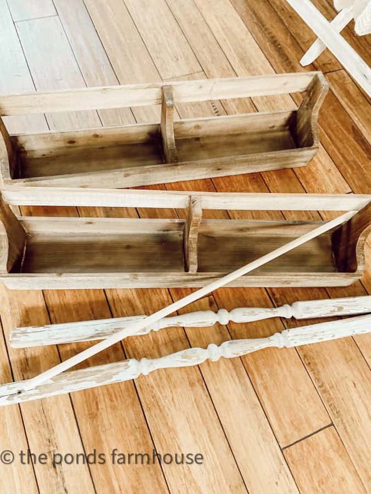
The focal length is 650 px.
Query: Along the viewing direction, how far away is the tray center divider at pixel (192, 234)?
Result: ~1.25 metres.
